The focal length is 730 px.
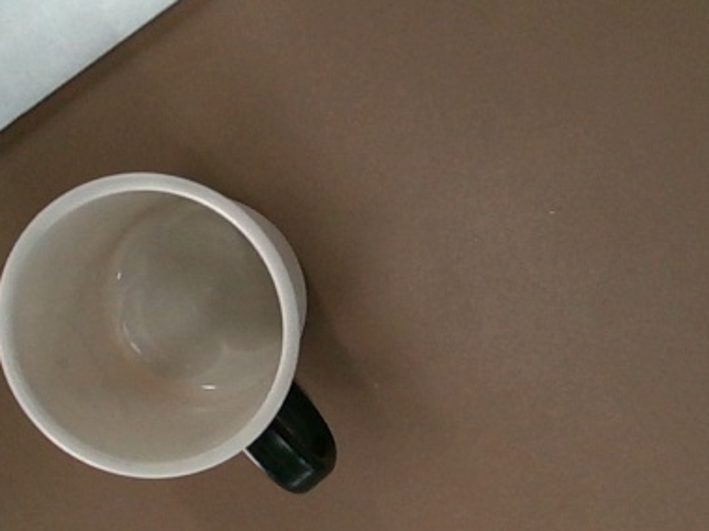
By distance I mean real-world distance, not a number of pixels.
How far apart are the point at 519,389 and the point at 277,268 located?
0.137 metres

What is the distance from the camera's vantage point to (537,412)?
305mm

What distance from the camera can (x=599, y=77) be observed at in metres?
0.298

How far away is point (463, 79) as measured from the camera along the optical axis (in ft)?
0.982

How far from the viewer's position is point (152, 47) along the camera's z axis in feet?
0.987

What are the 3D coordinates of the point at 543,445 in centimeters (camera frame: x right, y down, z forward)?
(8.0, 7.7, 30.6)

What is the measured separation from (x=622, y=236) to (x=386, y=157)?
0.102 meters

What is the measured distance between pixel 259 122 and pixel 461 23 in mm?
91

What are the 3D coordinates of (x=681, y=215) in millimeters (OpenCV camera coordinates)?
(134, -20, 300)

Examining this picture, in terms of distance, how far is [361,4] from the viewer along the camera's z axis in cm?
29.8

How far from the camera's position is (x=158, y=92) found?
302 millimetres

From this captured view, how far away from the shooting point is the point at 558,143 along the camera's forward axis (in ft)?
0.984

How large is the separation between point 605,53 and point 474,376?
142mm

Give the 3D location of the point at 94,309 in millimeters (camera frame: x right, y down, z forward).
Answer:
(-105, 18, 290)

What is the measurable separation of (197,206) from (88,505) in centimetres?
14.1

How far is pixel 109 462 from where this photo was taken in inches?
8.71

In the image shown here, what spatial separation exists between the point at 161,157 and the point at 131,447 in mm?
127

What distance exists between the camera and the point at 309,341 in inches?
12.06
